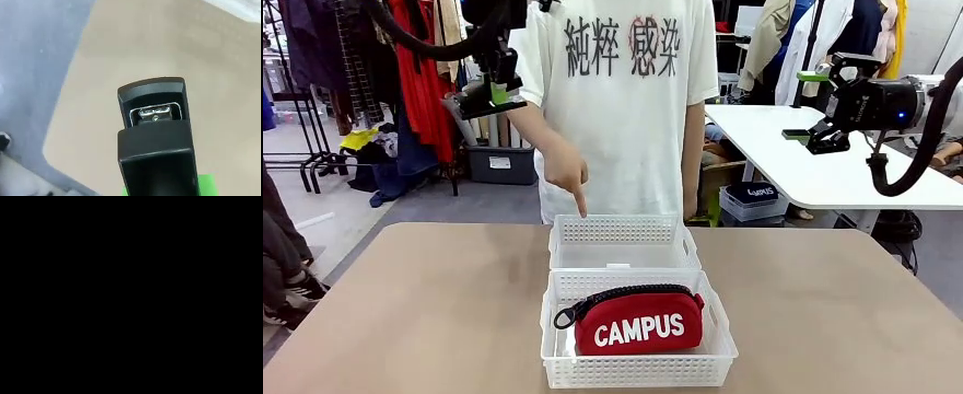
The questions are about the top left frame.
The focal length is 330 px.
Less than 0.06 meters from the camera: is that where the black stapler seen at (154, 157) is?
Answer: no
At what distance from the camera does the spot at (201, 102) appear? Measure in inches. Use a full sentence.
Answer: From where the picture was taken, the spot at (201, 102) is about 19.6 inches away.
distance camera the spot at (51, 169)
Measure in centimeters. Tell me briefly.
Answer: The depth of the spot at (51, 169) is 149.0 centimeters.
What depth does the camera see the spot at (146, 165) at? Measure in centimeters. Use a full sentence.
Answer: Measured from the camera, the spot at (146, 165) is 10.9 centimeters away.
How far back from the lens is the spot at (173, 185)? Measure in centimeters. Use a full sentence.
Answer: From the lens, the spot at (173, 185) is about 11.2 centimeters away.
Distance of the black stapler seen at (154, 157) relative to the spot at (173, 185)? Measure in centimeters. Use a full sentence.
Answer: The segment joining the spot at (173, 185) and the black stapler seen at (154, 157) has a length of 1.3 centimeters.
